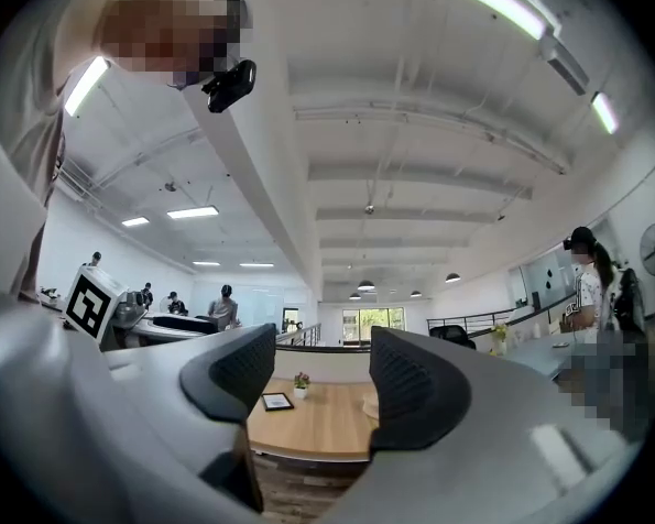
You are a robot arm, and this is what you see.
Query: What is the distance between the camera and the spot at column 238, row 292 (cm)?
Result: about 598.8 centimetres
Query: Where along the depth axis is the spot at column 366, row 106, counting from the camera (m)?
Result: about 1.439 metres
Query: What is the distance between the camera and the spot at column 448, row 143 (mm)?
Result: about 1985 millimetres
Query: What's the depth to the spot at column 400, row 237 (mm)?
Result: about 5195 millimetres
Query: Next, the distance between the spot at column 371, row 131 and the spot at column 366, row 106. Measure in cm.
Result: about 57.8 centimetres
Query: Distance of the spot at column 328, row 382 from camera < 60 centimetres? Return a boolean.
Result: false
